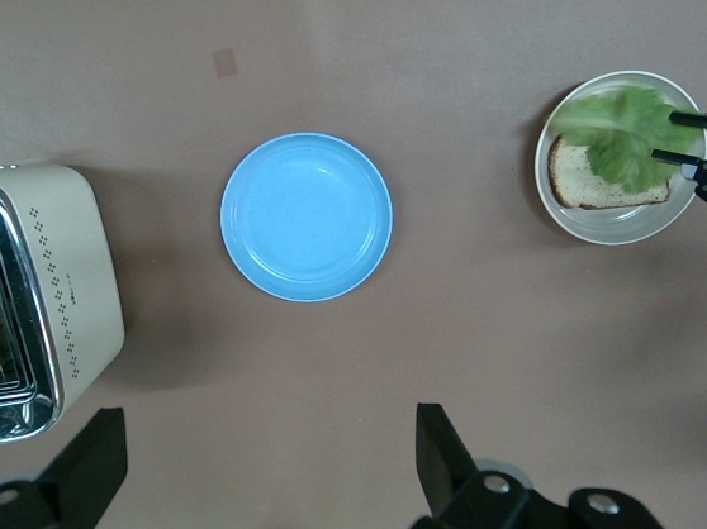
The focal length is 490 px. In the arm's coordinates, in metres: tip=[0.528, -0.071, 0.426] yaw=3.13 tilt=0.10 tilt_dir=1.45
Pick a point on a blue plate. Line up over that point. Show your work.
Blue plate: pixel (305, 213)
Going straight down, the gripper lands at: (300, 216)
Error right in the picture ~ 0.007 m
Error up in the picture ~ 0.004 m
Picture right, in the arm's axes = (cos(yaw), sin(yaw)) = (cos(3.13), sin(3.13)) = (-1.000, 0.012)
Picture up, in the arm's axes = (-sin(yaw), cos(yaw)) = (-0.012, -1.000)
Move = error right * picture right + error up * picture up = 0.007 * (-1.000, 0.012) + 0.004 * (-0.012, -1.000) = (-0.007, -0.004) m
New position = tip + move = (0.528, -0.071) + (-0.007, -0.004) = (0.521, -0.075) m
Length of the move = sqrt((-0.007)**2 + (-0.004)**2) = 0.008 m
Lined up before the move (within 0.02 m)? 0.008 < 0.02, so yes
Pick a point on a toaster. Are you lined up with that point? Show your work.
Toaster: pixel (6, 238)
Going straight down, the gripper lands at: (300, 216)
Error right in the picture ~ -0.245 m
Error up in the picture ~ 0.014 m, ignoring height (the point only appears below the landing spot because of the viewpoint)
Picture right, in the arm's axes = (cos(yaw), sin(yaw)) = (cos(3.13), sin(3.13)) = (-1.000, 0.012)
Picture up, in the arm's axes = (-sin(yaw), cos(yaw)) = (-0.012, -1.000)
Move = error right * picture right + error up * picture up = -0.245 * (-1.000, 0.012) + 0.014 * (-0.012, -1.000) = (0.245, -0.017) m
New position = tip + move = (0.528, -0.071) + (0.245, -0.017) = (0.773, -0.088) m
Length of the move = sqrt(0.245**2 + (-0.017)**2) = 0.246 m
Lined up (within 0.02 m)? 0.246 >= 0.02, so no
